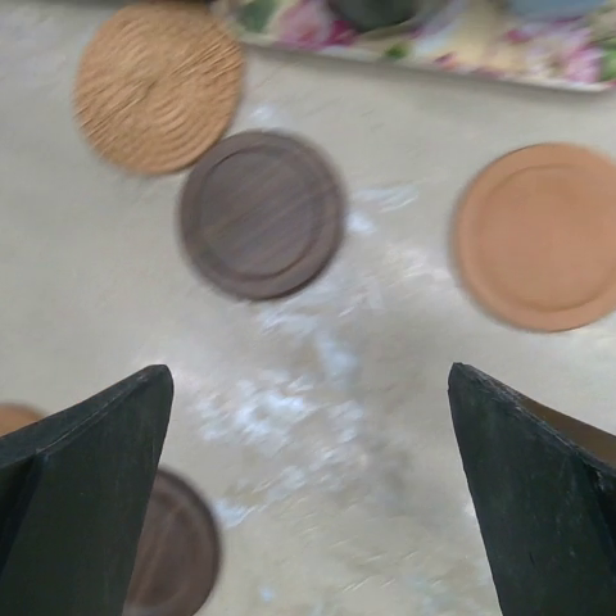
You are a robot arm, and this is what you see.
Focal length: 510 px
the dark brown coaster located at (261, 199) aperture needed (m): 0.087
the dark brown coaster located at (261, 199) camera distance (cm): 26.4
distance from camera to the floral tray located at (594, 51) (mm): 239
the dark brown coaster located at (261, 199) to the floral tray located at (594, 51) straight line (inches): 7.0
